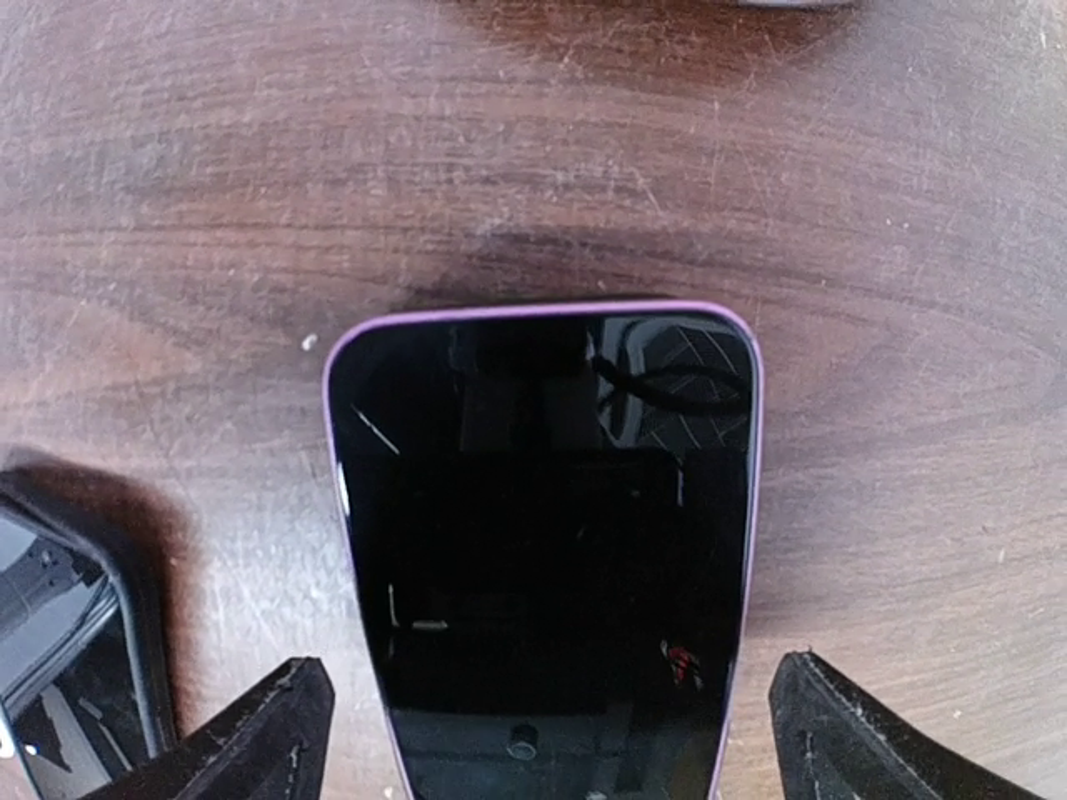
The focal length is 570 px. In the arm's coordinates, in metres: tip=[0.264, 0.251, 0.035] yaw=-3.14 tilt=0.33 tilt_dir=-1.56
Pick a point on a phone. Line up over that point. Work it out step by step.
Phone: pixel (546, 462)
Going straight down, the gripper lands at: (550, 659)
Error right in the image ≈ -0.001 m
Error up in the image ≈ 0.041 m
Image right, in the arm's axes = (cos(yaw), sin(yaw)) = (cos(-3.14), sin(-3.14)) = (-1.000, -0.002)
Image up, in the arm's axes = (-sin(yaw), cos(yaw)) = (0.002, -1.000)
Move = error right * image right + error up * image up = -0.001 * (-1.000, -0.002) + 0.041 * (0.002, -1.000) = (0.001, -0.041) m
Goal = tip + move = (0.264, 0.251) + (0.001, -0.041) = (0.265, 0.210) m
Distance to move = sqrt(0.001^2 + (-0.041)^2) = 0.041 m
Lined up before the move (within 0.02 m)? 0.041 >= 0.02, so no
